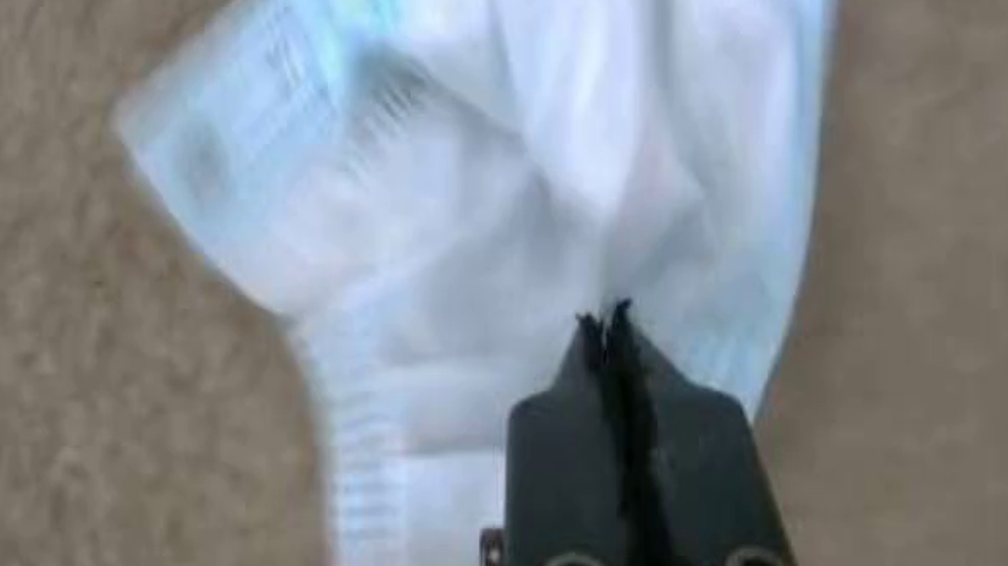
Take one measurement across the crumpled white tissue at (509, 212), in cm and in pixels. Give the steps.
Physical size ≈ 10.6 cm
Opposite edges: (167, 212), (811, 212)
Size in the image = 811 - 167 = 644 px
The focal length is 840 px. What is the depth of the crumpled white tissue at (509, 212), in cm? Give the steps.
Depth = focal length · physical size / size in the image = 840 · 10.6 / 644 = 13.8 cm
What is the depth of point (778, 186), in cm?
13.8
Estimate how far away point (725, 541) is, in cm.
10.0
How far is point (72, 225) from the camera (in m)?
0.133
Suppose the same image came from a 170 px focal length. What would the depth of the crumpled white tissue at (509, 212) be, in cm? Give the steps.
Depth = focal length · physical size / size in the image = 170 · 10.6 / 644 = 2.8 cm
